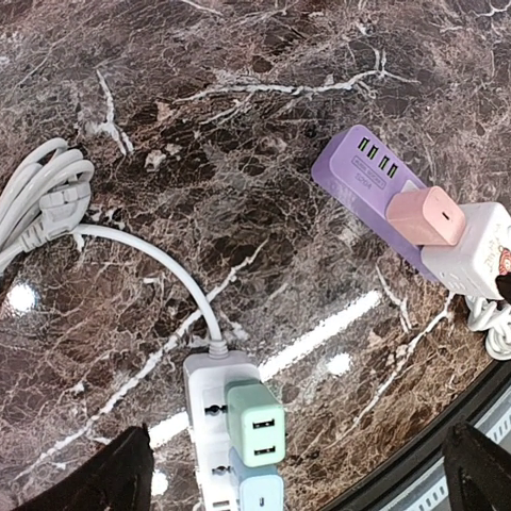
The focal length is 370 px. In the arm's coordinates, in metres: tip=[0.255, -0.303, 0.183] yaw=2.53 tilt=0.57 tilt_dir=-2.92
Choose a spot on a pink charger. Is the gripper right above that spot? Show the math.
Pink charger: at (425, 215)
Spot straight below the gripper: (206, 336)
Offset right in the image ~ 0.130 m
Offset up in the image ~ 0.079 m
Image right, in the arm's axes = (cos(yaw), sin(yaw)) = (cos(2.53), sin(2.53)) = (-0.819, 0.574)
Image up, in the arm's axes = (-sin(yaw), cos(yaw)) = (-0.574, -0.819)
Move = offset right * image right + offset up * image up = 0.130 * (-0.819, 0.574) + 0.079 * (-0.574, -0.819) = (-0.152, 0.010) m
New position = tip + move = (0.255, -0.303) + (-0.152, 0.010) = (0.103, -0.293) m
Length of the move = sqrt((-0.152)**2 + 0.010**2) = 0.152 m
Lined up (within 0.02 m)? 0.152 >= 0.02, so no
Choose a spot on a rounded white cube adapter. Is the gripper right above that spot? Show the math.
Rounded white cube adapter: at (489, 250)
Spot straight below the gripper: (206, 336)
Offset right in the image ~ 0.175 m
Offset up in the image ~ 0.055 m
Image right, in the arm's axes = (cos(yaw), sin(yaw)) = (cos(2.53), sin(2.53)) = (-0.819, 0.574)
Image up, in the arm's axes = (-sin(yaw), cos(yaw)) = (-0.574, -0.819)
Move = offset right * image right + offset up * image up = 0.175 * (-0.819, 0.574) + 0.055 * (-0.574, -0.819) = (-0.175, 0.055) m
New position = tip + move = (0.255, -0.303) + (-0.175, 0.055) = (0.080, -0.248) m
Length of the move = sqrt((-0.175)**2 + 0.055**2) = 0.183 m
Lined up (within 0.02 m)? 0.183 >= 0.02, so no
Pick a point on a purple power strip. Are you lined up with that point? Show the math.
Purple power strip: at (351, 169)
Spot straight below the gripper: (206, 336)
Offset right in the image ~ 0.101 m
Offset up in the image ~ 0.114 m
Image right, in the arm's axes = (cos(yaw), sin(yaw)) = (cos(2.53), sin(2.53)) = (-0.819, 0.574)
Image up, in the arm's axes = (-sin(yaw), cos(yaw)) = (-0.574, -0.819)
Move = offset right * image right + offset up * image up = 0.101 * (-0.819, 0.574) + 0.114 * (-0.574, -0.819) = (-0.148, -0.035) m
New position = tip + move = (0.255, -0.303) + (-0.148, -0.035) = (0.107, -0.338) m
Length of the move = sqrt((-0.148)**2 + (-0.035)**2) = 0.152 m
Lined up (within 0.02 m)? 0.152 >= 0.02, so no
